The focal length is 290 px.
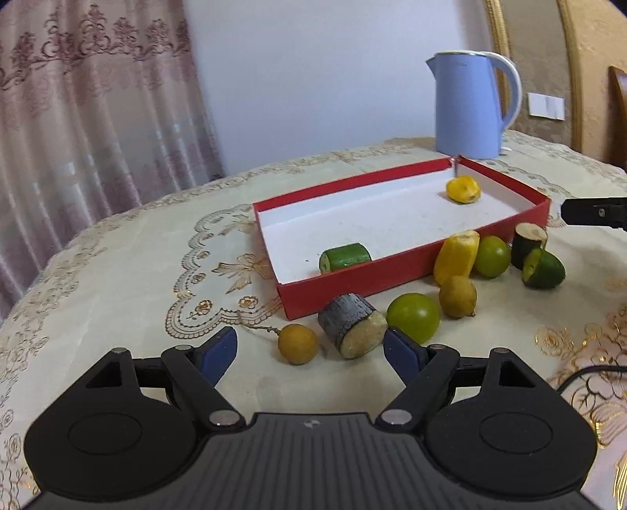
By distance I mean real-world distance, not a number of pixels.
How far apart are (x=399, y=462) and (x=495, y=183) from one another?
0.398 m

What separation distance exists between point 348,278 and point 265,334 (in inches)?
2.92

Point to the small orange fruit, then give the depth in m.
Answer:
(298, 343), 0.175 m

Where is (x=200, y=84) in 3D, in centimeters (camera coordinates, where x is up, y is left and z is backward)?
(81.4, 51.5, -111.1)

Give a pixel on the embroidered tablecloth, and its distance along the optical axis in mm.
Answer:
[129, 251], 398 mm

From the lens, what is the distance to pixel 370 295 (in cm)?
23.1

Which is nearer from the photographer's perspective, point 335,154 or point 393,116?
point 335,154

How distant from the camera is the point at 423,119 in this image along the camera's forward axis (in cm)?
111.0

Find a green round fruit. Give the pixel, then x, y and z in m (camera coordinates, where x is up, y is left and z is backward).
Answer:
(412,317), at (-0.035, -0.062, -0.171)

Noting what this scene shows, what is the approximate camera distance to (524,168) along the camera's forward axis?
43.1 cm

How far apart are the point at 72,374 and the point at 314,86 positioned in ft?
4.148

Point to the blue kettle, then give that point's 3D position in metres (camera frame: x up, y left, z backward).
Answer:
(472, 104), at (0.310, -0.320, -0.458)

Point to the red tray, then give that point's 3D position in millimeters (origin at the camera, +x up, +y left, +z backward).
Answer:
[396,271], at (-8, -65, -218)

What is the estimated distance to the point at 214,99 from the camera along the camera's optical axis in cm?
115.6

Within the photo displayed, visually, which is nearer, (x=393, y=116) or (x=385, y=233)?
(x=385, y=233)

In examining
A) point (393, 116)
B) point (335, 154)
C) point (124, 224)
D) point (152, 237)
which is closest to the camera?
point (152, 237)

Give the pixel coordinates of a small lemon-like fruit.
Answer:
(457, 296)

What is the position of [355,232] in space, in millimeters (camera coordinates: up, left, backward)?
(30, -47, -315)

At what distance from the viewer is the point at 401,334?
124mm

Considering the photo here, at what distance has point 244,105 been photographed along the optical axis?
1.167m

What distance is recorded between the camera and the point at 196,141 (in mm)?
1209

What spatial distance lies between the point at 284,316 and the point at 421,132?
121.1cm

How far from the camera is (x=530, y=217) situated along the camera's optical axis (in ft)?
0.783
